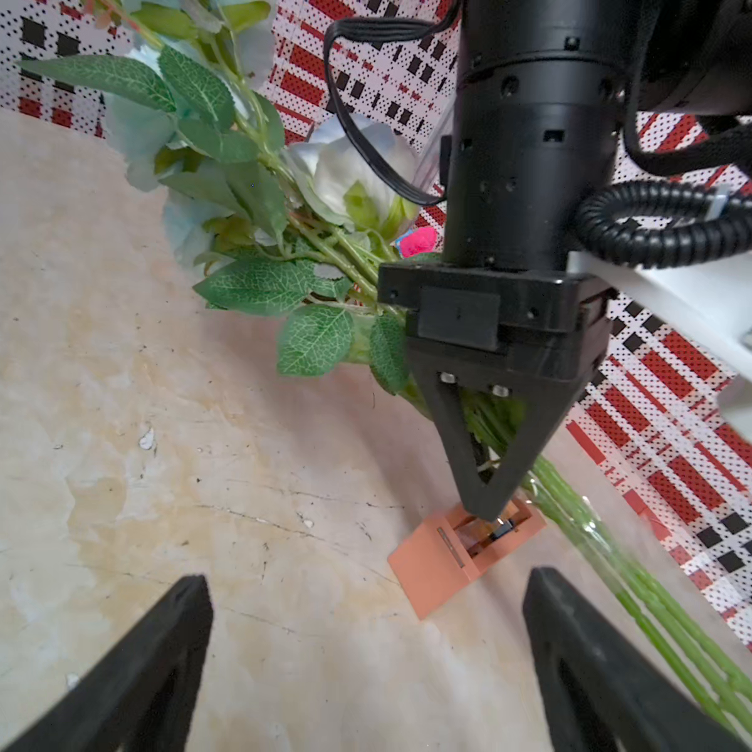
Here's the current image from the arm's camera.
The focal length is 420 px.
Operator: How far apart are the fingertips and the dispenser at pixel [435, 565]? Report lengths in inches.
Robot: ~7.9 inches
